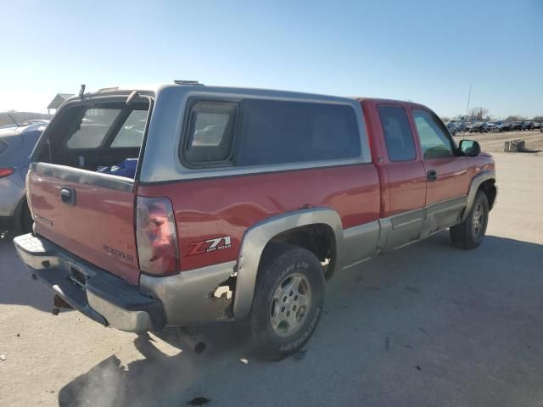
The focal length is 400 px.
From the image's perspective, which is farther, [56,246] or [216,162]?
[56,246]

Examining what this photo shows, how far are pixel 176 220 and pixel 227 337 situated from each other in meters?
1.50

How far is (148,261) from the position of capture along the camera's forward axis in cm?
227

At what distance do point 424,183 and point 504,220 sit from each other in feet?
13.8

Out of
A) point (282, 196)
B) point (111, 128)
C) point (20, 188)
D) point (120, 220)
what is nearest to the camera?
point (120, 220)

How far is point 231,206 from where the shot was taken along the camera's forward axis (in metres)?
2.47

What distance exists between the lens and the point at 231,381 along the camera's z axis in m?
2.76

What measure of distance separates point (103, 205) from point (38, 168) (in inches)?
43.2

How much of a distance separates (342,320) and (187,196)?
2073mm

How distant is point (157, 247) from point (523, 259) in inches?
198

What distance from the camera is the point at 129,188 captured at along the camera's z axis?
2.28 meters

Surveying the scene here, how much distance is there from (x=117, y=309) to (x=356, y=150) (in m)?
2.35

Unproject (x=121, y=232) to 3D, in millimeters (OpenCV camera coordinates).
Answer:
(-898, 176, 2389)

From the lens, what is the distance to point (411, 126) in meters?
4.30

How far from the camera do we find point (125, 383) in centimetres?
273

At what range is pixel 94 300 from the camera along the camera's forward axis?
2.40 m

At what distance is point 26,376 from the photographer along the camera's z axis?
2803mm

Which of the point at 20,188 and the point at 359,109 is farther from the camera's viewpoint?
the point at 20,188

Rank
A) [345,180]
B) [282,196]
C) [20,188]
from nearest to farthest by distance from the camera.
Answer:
[282,196] < [345,180] < [20,188]

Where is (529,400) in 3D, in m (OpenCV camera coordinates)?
(1.68, 1.28, 2.59)

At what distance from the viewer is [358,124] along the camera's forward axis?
3.62 meters

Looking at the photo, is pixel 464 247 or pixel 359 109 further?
pixel 464 247

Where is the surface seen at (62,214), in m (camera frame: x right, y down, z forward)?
(-1.54, 0.08, 2.93)
